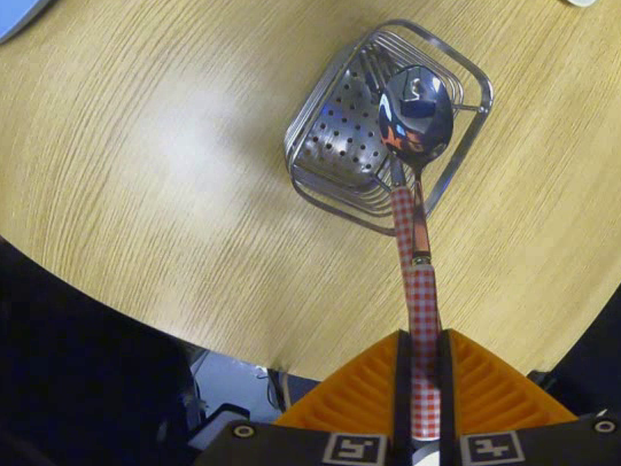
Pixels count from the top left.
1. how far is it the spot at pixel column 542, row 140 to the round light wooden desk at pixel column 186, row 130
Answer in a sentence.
In the real scene, the spot at pixel column 542, row 140 and the round light wooden desk at pixel column 186, row 130 are separated by 0.296 m, point to point.
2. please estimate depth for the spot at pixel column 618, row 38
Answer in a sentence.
The spot at pixel column 618, row 38 has a depth from the camera of 0.229 m.
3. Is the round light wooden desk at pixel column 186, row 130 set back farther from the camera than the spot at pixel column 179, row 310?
Nope.
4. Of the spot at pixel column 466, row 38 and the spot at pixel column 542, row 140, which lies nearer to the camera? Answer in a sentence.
Comparing the spot at pixel column 466, row 38 with the spot at pixel column 542, row 140, the nearer to the camera is the spot at pixel column 466, row 38.
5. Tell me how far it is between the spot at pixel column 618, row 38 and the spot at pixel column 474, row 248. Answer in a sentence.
A straight line from the spot at pixel column 618, row 38 to the spot at pixel column 474, row 248 would be 0.293 m long.
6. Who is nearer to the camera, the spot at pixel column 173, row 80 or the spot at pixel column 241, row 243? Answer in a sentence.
Between the spot at pixel column 173, row 80 and the spot at pixel column 241, row 243, the one closer to the camera is the spot at pixel column 173, row 80.
